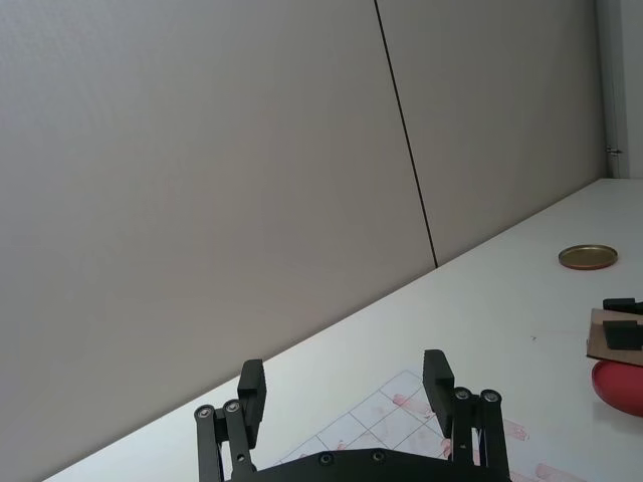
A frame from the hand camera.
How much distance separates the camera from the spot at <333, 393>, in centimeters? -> about 39.4 cm
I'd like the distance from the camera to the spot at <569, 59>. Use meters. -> about 0.684 m
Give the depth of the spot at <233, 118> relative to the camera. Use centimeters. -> about 43.4 cm
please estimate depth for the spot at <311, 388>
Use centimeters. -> about 41.0 cm
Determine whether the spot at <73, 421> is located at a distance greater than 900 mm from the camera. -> no
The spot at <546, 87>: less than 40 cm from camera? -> no
